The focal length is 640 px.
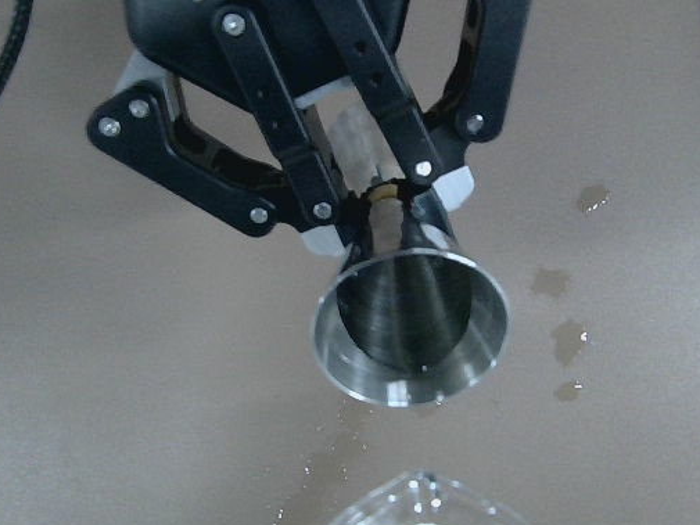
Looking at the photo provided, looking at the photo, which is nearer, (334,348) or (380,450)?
(334,348)

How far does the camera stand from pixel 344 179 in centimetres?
20.9

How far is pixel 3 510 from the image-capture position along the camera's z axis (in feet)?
1.251

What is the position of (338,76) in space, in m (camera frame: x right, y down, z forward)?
(-0.003, -0.050, 0.170)

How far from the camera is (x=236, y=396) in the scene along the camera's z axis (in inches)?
14.56

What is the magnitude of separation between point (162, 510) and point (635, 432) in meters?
0.275

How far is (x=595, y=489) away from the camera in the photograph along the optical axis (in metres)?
0.365

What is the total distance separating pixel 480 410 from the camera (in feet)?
1.196

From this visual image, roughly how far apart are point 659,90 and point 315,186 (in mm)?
251

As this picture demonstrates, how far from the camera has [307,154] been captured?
0.178 metres

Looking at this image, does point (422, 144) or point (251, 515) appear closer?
point (422, 144)

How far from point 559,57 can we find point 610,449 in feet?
0.727

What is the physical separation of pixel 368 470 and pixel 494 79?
10.35 inches

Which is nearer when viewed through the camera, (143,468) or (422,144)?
(422,144)

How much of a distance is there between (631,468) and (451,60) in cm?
25.2

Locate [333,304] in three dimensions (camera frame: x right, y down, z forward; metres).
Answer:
(-0.004, 0.010, 0.161)

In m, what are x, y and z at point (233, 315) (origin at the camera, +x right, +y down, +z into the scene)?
(-0.066, 0.030, 0.366)

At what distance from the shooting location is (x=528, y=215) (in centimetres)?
35.4

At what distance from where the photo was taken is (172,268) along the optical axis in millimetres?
365

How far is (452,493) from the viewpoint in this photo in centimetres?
36.9

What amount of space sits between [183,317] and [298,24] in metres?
0.240
